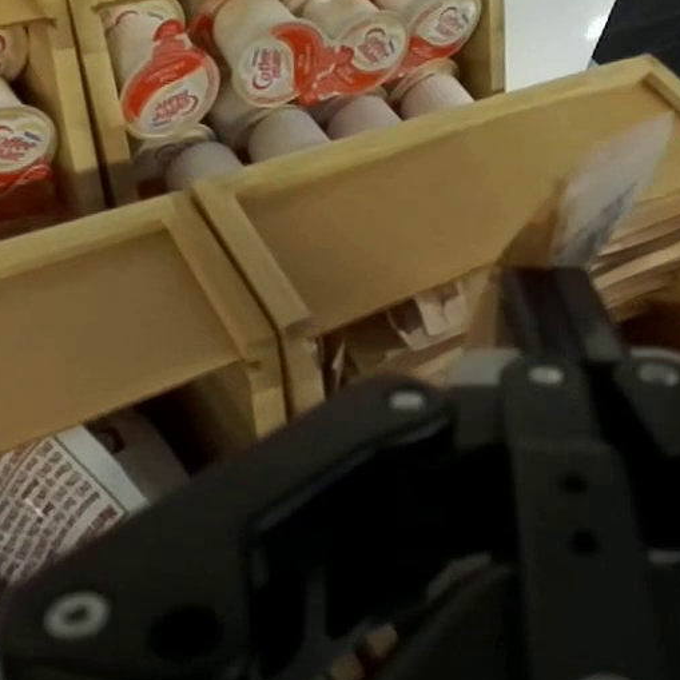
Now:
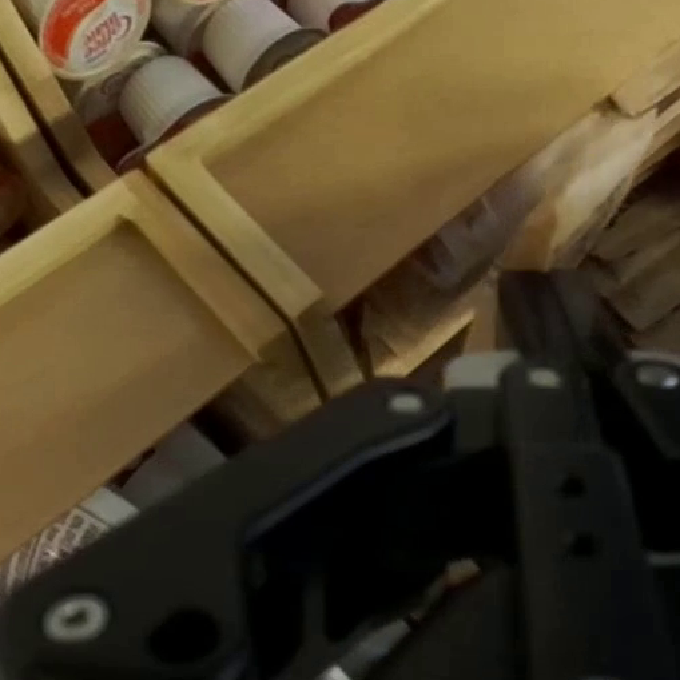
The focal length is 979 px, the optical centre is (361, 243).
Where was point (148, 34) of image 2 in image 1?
[206, 120]
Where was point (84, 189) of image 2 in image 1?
hidden
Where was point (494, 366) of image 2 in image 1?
on the gripper
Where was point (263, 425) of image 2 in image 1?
[240, 431]
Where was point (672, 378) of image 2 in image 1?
on the gripper
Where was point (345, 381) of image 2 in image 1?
[310, 399]
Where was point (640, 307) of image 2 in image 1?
hidden
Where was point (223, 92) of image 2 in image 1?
hidden
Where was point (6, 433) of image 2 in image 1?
[23, 359]
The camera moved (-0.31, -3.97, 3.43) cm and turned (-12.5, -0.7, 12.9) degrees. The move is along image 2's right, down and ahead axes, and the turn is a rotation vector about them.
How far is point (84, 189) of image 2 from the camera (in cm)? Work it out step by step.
In image 1: hidden, so can't triangulate
Depth by eye ≈ 27.3 cm
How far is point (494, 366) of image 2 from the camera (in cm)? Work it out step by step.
In image 1: it moves with the camera, so can't triangulate
Depth by eye ≈ 14.3 cm
